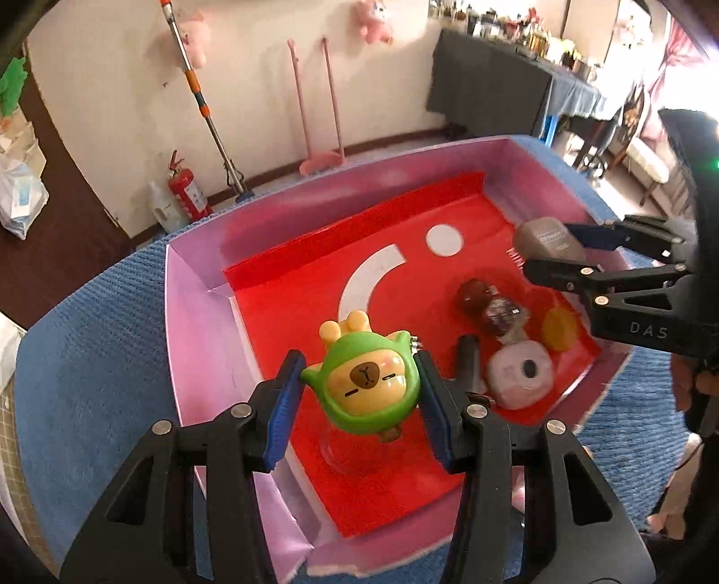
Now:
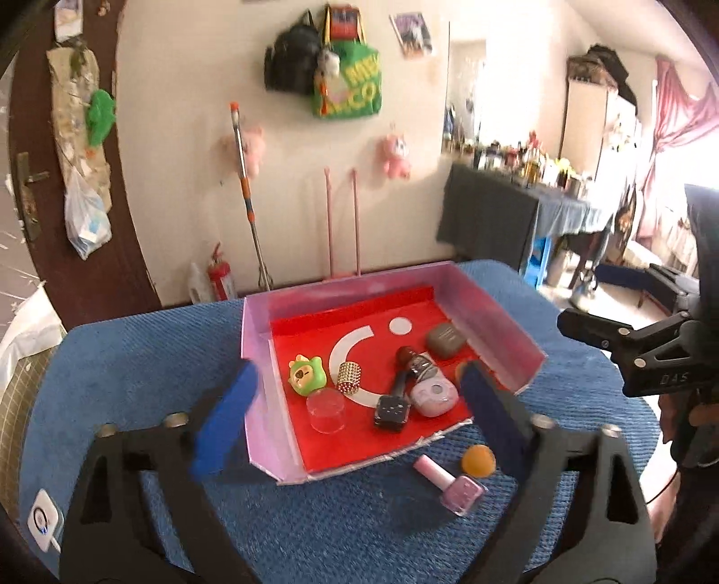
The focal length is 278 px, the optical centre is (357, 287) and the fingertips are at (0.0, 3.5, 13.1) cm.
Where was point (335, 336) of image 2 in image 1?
[343, 271]
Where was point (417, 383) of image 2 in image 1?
[496, 350]
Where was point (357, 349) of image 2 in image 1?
[384, 290]
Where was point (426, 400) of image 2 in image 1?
[512, 386]
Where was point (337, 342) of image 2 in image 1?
[348, 281]
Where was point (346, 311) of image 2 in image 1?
[352, 225]
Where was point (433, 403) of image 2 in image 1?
[520, 391]
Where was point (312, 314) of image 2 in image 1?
[297, 239]
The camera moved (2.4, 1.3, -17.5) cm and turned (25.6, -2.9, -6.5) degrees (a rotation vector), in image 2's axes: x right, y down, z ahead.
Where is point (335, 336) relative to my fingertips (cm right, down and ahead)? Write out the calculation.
Same point in image 1: (343, 271)
Lens distortion: small
Corrected for the turn = (343, 271) rotated by (-25.6, 2.9, 6.5) degrees = (351, 400)
Disparity in y = 400 - 336 = 64 px
Pixels from centre = 400 - 287 = 113 px
Depth = (focal length · move down - pixels from centre · move ahead) / disparity = (278 · 1.3 - 113 · (-17.5)) / 64 = (361.4 - (-1977.5)) / 64 = 2338.9 / 64 = 36.5 cm
Right of the camera = (x - centre x) · depth / focal length = (335 - 357) · 36.5 / 278 = -2.9 cm
Down from the camera = (y - centre y) · depth / focal length = (336 - 287) · 36.5 / 278 = 6.4 cm
From the fingertips = (right, down, depth) - fingertips = (-2.9, 6.4, 36.5) - (0.0, 3.5, 13.1) = (-2.9, 2.9, 23.4) cm
Would closing now pinch that exact spot? no
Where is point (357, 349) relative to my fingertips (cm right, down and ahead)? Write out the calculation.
Same point in image 1: (384, 290)
Lens distortion: small
Corrected for the turn = (384, 290) rotated by (-25.6, 2.9, 6.5) degrees = (394, 429)
Disparity in y = 429 - 349 = 80 px
Pixels from centre = 429 - 287 = 142 px
Depth = (focal length · move down - pixels from centre · move ahead) / disparity = (278 · 1.3 - 142 · (-17.5)) / 80 = (361.4 - (-2485)) / 80 = 2846.4 / 80 = 35.6 cm
Right of the camera ≈ 0.1 cm
Down from the camera ≈ 8.1 cm
From the fingertips = (right, down, depth) - fingertips = (0.1, 8.1, 35.6) - (0.0, 3.5, 13.1) = (0.1, 4.6, 22.5) cm
Would closing now pinch that exact spot? no
